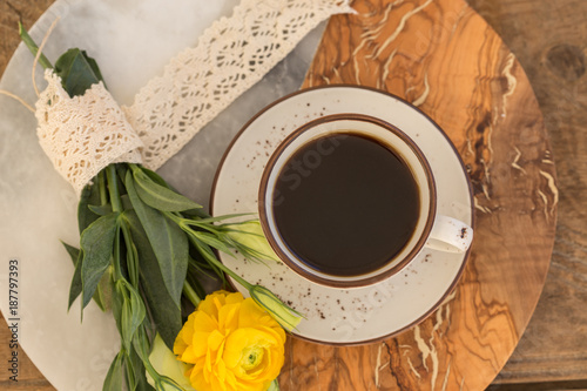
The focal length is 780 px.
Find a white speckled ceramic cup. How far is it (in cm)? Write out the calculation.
Position in the image: (411, 159)
Opposite edges: (268, 166), (472, 236)
Size in the image = √((472 − 268)² + (236 − 166)²) = 216 px
True size ≈ 11.5 cm
Distance from the camera = focal length × true size ÷ size in the image = 780 × 11.5 ÷ 216 = 41.5 cm
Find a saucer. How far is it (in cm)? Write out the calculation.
Position in the image: (353, 302)
Opposite edges: (285, 98), (403, 330)
Size in the image = √((403 − 285)² + (330 − 98)²) = 260 px
True size ≈ 15.1 cm
Distance from the camera = focal length × true size ÷ size in the image = 780 × 15.1 ÷ 260 = 45.3 cm
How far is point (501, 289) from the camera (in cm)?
46.5
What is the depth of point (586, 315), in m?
0.509
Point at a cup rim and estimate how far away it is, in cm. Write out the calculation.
Position in the image: (358, 280)
Opposite edges: (269, 157), (424, 244)
Size in the image = √((424 − 269)² + (244 − 157)²) = 178 px
True size ≈ 9.2 cm
Distance from the camera = focal length × true size ÷ size in the image = 780 × 9.2 ÷ 178 = 40.3 cm
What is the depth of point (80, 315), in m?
0.462
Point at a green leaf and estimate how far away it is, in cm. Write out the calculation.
Position in the image: (154, 284)
Opposite edges: (129, 210), (171, 349)
Size in the image = √((171 − 129)² + (349 − 210)²) = 145 px
True size ≈ 8.2 cm
Distance from the camera = focal length × true size ÷ size in the image = 780 × 8.2 ÷ 145 = 44.1 cm
